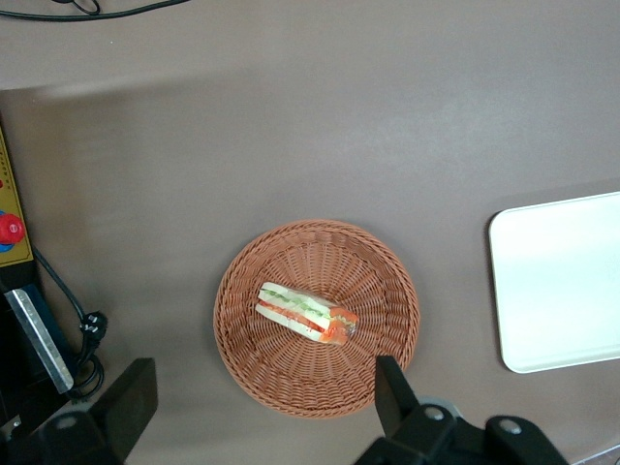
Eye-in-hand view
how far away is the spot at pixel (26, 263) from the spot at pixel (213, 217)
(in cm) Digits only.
28.1

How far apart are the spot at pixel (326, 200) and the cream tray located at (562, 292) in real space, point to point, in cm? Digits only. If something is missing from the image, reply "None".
39.7

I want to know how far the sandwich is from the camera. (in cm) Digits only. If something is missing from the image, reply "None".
48.5

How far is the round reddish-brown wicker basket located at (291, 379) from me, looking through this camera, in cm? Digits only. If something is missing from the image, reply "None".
58.4

